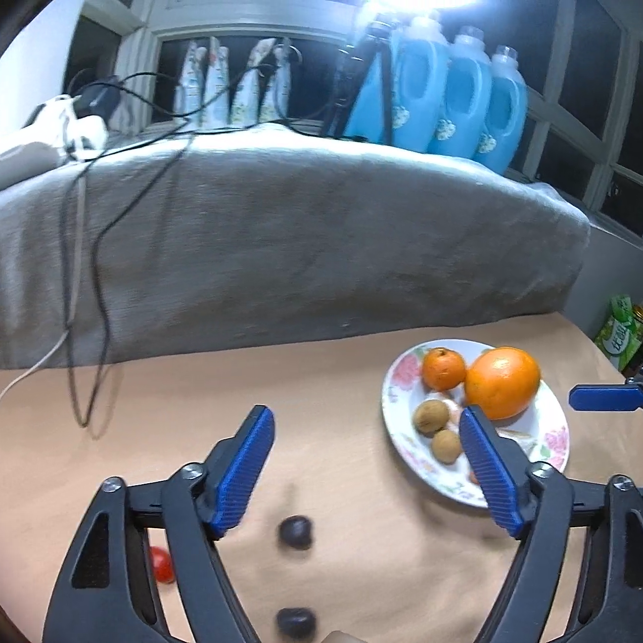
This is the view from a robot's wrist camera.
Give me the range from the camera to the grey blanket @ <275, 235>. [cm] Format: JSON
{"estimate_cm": 22.1}
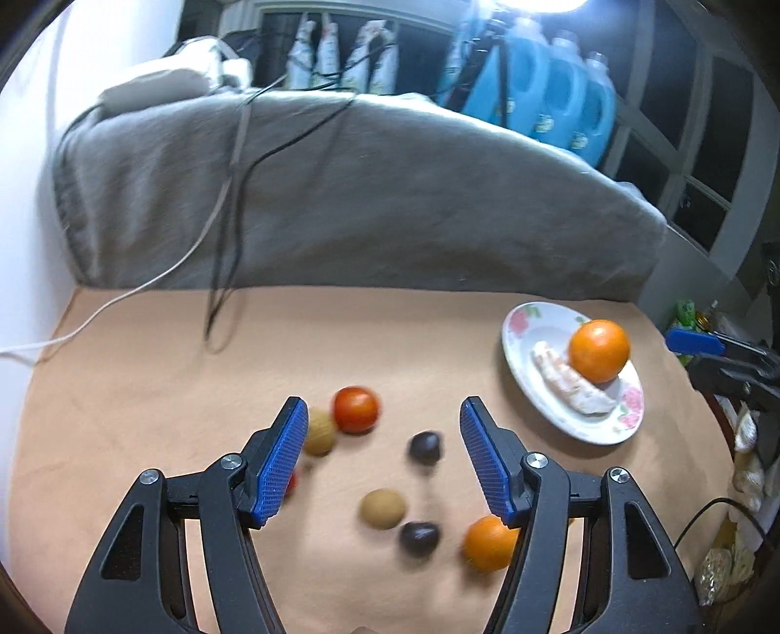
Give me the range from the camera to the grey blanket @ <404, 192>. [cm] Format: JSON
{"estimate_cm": 24.7}
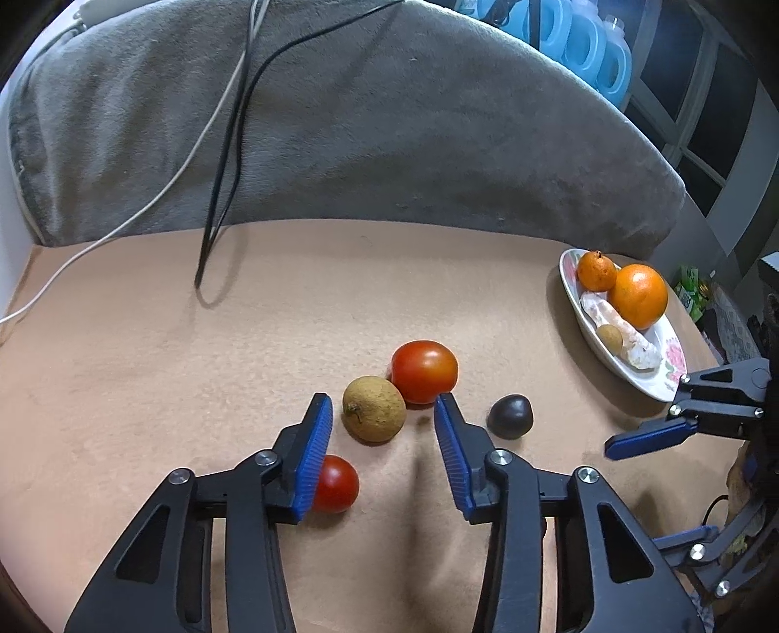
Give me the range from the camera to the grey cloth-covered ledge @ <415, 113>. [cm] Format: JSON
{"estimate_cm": 17.2}
